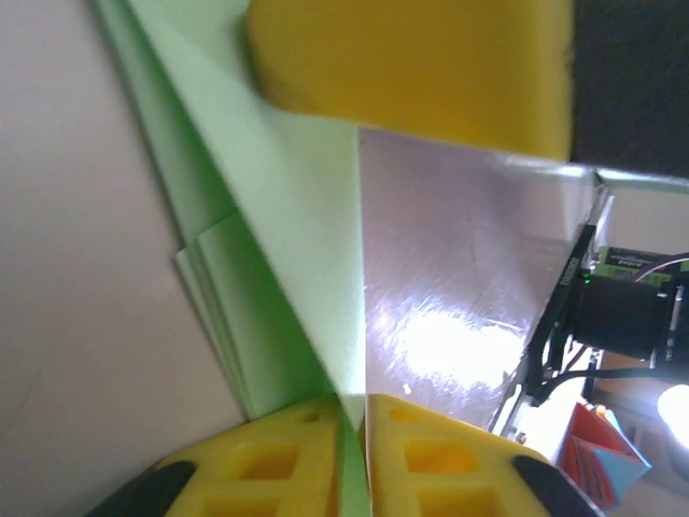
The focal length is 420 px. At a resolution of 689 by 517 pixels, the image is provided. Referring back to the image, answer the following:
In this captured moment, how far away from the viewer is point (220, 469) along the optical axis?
63mm

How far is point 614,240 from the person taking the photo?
24.63 inches

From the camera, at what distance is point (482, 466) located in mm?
62

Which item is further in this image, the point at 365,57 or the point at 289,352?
the point at 289,352

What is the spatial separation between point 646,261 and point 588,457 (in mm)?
326

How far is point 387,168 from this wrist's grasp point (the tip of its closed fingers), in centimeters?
5.9

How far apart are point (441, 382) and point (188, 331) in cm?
12.2

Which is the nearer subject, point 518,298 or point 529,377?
point 518,298

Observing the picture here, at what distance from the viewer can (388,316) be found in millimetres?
120

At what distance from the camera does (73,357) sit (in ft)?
0.177

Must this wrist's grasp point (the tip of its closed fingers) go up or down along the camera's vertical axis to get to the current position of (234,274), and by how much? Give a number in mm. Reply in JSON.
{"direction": "up", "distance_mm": 32}

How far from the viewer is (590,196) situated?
1.344 feet

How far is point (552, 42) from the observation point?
43 millimetres

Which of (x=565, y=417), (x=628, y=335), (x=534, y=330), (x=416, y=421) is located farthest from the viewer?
(x=565, y=417)

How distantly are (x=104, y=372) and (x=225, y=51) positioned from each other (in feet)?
0.157

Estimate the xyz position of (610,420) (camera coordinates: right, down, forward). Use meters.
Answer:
(0.407, 0.249, 0.642)

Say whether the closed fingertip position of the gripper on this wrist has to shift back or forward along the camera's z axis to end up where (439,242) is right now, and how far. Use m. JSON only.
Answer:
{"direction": "forward", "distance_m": 0.045}

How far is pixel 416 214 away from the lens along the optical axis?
0.122m

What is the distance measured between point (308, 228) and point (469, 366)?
0.456 feet

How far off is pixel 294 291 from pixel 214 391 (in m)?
0.022

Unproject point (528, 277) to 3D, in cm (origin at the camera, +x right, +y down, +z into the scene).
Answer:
(11.0, 1.2, 25.3)

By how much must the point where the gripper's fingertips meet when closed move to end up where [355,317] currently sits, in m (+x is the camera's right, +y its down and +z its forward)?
(0.001, -0.021, 0.002)

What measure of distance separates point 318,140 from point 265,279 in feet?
0.090

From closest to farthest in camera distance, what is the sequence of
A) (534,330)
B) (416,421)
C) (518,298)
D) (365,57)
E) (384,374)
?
(365,57) → (416,421) → (384,374) → (518,298) → (534,330)

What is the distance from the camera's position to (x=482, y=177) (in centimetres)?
16.0

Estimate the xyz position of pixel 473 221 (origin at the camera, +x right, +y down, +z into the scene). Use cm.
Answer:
(4.8, -1.4, 16.0)

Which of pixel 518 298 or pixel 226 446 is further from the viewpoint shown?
pixel 518 298
